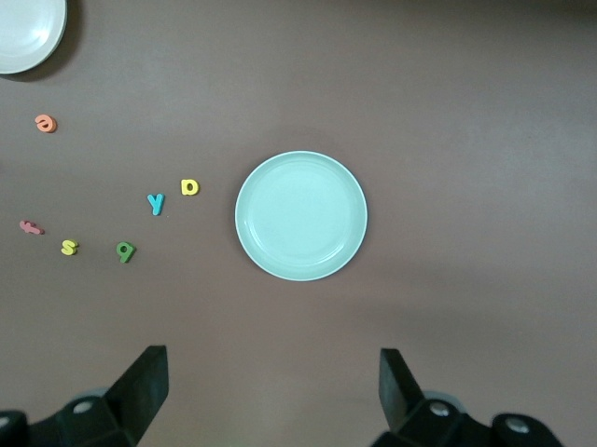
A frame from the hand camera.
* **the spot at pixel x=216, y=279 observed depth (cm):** 59.0
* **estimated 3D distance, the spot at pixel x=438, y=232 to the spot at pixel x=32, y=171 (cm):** 65.0
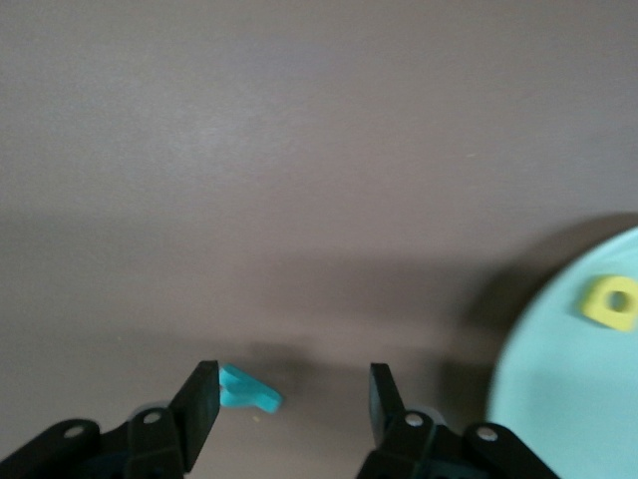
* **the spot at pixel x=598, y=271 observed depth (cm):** 18.4
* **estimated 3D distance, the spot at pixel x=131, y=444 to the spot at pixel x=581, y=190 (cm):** 21.6
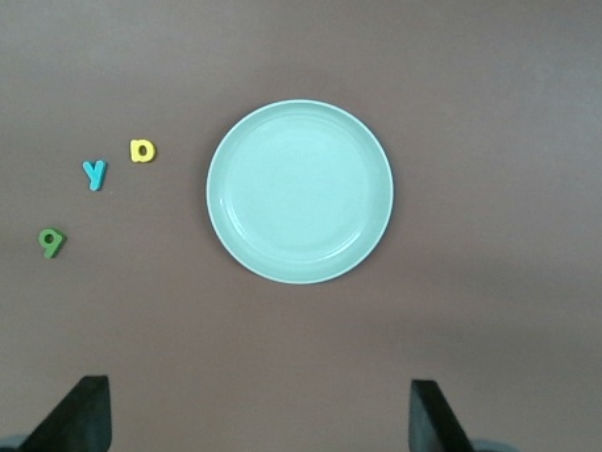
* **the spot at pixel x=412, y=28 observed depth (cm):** 53.0
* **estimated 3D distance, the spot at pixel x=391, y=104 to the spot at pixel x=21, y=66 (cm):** 40.5
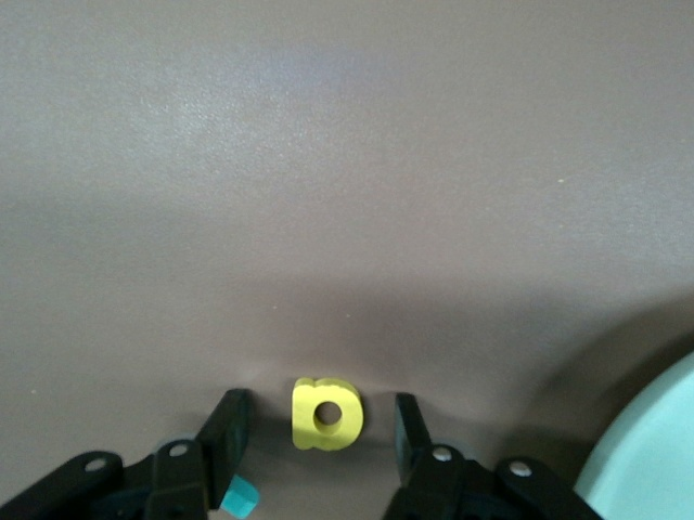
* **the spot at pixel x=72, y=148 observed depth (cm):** 14.8
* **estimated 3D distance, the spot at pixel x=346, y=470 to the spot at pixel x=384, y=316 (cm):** 6.0
